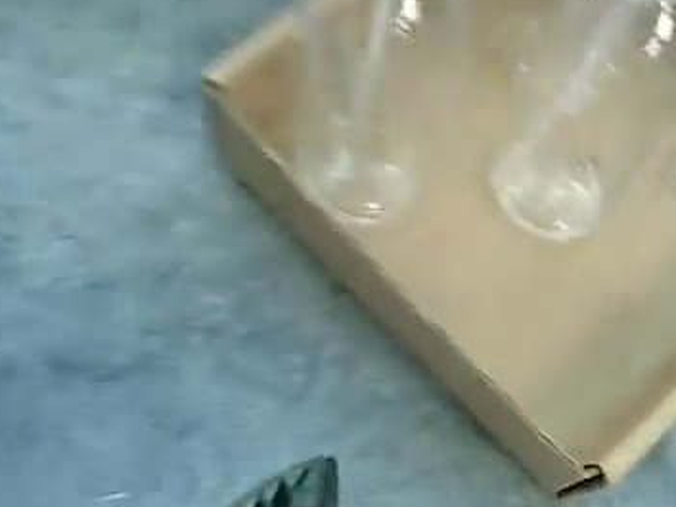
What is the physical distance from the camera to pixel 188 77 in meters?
0.296

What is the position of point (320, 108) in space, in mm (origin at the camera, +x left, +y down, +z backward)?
(5, -47, -289)

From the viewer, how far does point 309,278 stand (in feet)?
0.886

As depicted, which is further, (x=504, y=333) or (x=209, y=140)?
(x=209, y=140)

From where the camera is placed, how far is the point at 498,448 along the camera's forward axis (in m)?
0.249

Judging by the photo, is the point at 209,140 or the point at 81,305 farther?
the point at 209,140

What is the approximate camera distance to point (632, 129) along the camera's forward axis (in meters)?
0.291

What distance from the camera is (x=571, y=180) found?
0.927ft

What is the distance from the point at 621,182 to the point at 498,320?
6.6 cm

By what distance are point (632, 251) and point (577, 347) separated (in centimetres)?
3.9

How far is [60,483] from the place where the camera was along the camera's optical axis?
242 millimetres

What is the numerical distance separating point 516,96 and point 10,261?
17.0cm

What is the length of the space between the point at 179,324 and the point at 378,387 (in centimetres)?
6.3

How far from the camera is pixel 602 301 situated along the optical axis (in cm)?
26.7

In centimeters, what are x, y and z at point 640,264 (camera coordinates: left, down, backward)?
(-9.7, 0.3, -27.2)

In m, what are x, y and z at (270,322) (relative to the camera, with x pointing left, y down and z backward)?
(0.020, 0.021, -0.264)

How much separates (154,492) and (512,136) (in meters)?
0.159

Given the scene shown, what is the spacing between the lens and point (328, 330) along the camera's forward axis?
0.864 feet

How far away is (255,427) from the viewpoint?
250mm

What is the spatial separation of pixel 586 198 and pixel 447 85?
0.200 ft

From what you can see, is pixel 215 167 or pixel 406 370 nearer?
pixel 406 370
